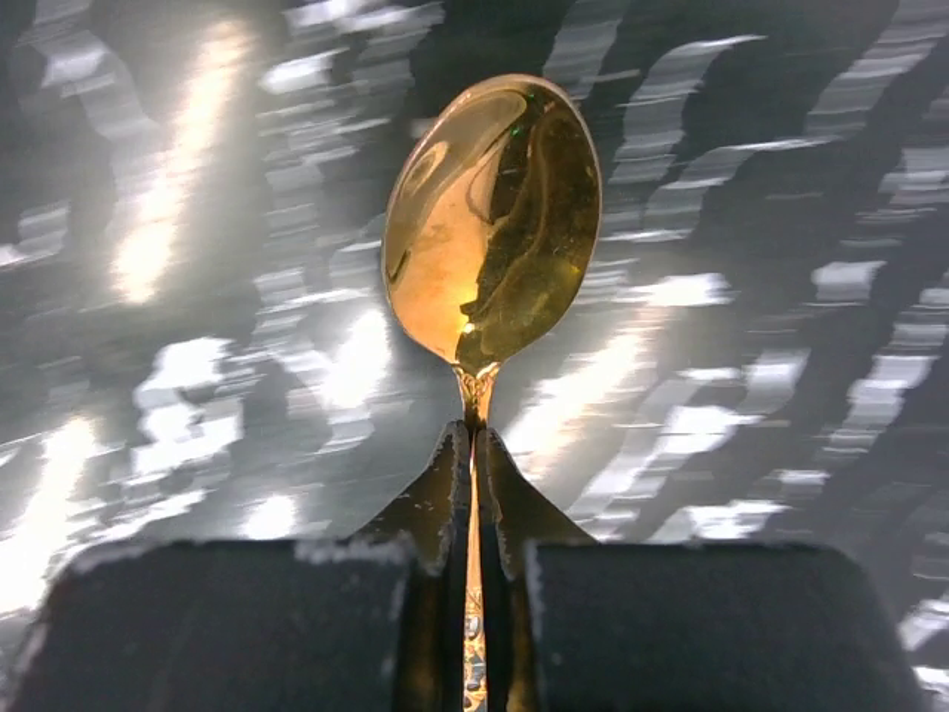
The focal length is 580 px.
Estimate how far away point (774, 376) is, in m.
0.183
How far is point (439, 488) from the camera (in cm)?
9.9
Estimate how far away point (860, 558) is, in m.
0.218
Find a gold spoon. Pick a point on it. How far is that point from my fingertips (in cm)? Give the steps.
Where the fingertips would meet: pixel (473, 438), depth ≈ 14.9 cm
Gold spoon: pixel (493, 226), depth ≈ 11.4 cm
Ahead = object depth - fingertip depth = 11.4 - 14.9 = -3.5 cm
Right of the fingertips ≈ 0.4 cm
Down from the fingertips ≈ -4.6 cm
Straight-line distance = √(ahead² + right² + down²) = √((-3.5)² + 0.4² + (-4.6)²) = 5.8 cm
